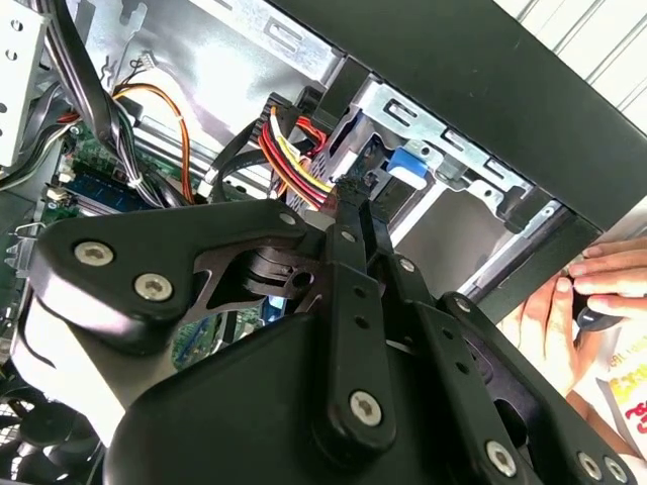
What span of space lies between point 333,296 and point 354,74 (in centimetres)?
8.2

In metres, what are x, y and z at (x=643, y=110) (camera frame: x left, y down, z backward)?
(-0.258, -0.104, -0.318)

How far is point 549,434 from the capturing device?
0.084 m

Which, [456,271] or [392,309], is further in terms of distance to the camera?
[456,271]

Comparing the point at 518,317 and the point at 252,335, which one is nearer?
the point at 252,335

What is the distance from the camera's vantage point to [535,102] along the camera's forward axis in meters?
0.136

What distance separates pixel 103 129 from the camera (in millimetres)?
198

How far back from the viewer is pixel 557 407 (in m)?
0.089

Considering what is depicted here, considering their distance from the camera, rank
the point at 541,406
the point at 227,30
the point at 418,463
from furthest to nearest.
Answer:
the point at 227,30 → the point at 541,406 → the point at 418,463

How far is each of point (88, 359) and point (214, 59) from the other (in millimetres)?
266

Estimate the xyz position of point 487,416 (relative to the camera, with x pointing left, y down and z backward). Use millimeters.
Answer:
(-30, 32, -72)

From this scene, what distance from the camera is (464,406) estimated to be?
72 mm

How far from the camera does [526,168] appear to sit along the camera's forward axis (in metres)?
0.150

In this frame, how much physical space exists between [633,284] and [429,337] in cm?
35.4

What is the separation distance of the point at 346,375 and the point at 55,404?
0.379 m

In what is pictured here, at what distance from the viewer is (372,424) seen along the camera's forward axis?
0.062 meters

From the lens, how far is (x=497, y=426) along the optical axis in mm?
71

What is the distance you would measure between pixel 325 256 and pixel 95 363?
0.196ft

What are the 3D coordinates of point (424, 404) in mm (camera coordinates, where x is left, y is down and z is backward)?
(-20, 33, -79)

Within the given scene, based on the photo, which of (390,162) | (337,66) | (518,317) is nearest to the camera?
(337,66)

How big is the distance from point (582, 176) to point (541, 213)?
22mm

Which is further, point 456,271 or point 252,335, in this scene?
point 456,271

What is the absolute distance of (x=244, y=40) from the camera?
276 mm
